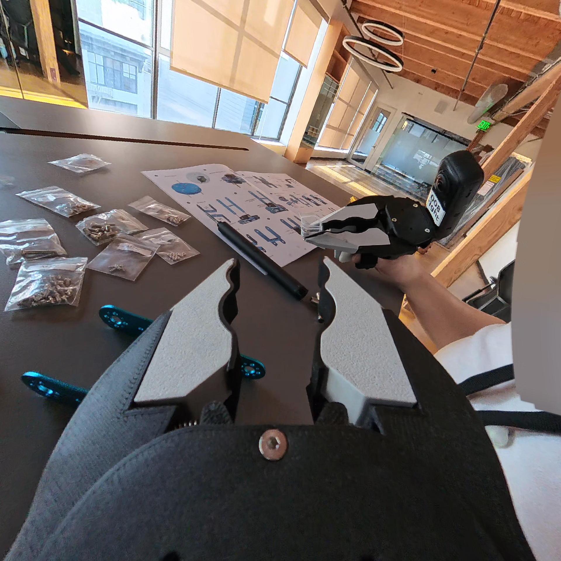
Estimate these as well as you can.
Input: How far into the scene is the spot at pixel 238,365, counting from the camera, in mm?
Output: 168 mm.
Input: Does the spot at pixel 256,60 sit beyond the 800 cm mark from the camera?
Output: No.
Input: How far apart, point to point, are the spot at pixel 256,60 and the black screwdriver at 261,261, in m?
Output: 5.315 m.
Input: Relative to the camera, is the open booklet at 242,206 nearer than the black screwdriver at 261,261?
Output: No.
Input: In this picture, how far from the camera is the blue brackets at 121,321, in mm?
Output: 173 mm.
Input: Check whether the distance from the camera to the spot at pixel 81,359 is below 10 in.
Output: Yes.
